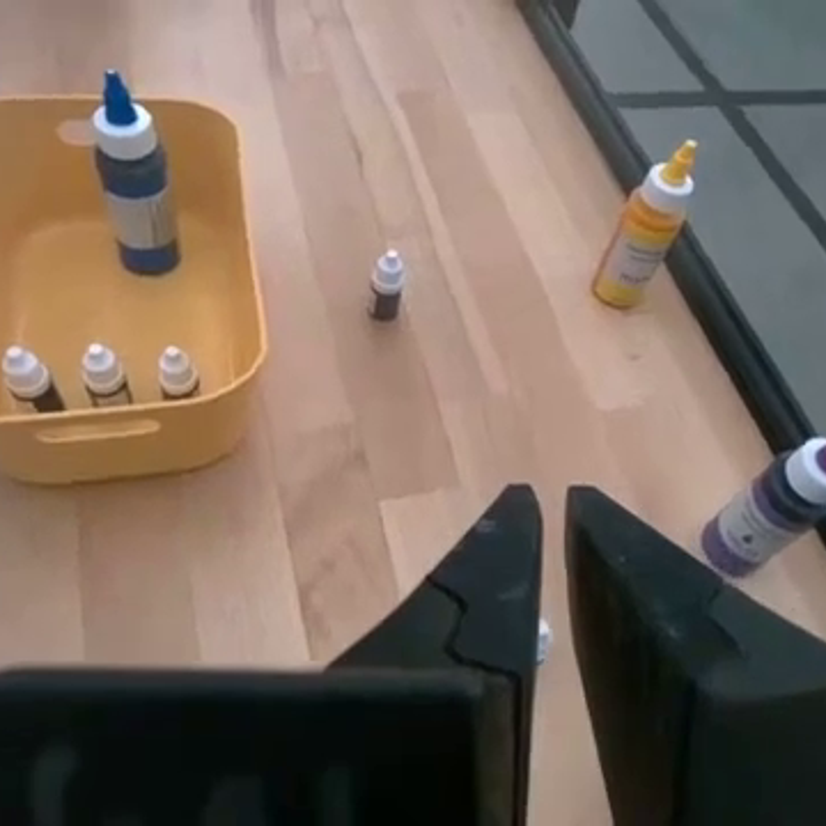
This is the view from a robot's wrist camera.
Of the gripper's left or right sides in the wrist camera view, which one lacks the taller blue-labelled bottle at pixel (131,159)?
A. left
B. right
B

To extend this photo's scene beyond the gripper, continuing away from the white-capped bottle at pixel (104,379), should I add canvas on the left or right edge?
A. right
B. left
A

